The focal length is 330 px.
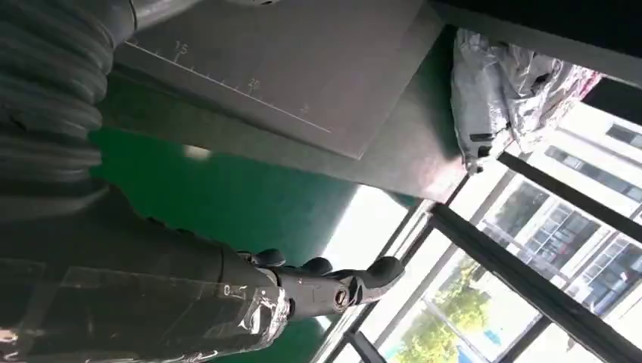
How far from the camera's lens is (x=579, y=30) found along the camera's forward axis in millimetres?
198

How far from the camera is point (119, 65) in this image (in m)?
0.167

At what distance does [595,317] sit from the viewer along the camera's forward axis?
1.970 m

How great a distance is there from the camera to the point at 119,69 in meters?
0.170

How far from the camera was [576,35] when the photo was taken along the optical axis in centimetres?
19.9

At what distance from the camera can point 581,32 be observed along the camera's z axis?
0.650 ft
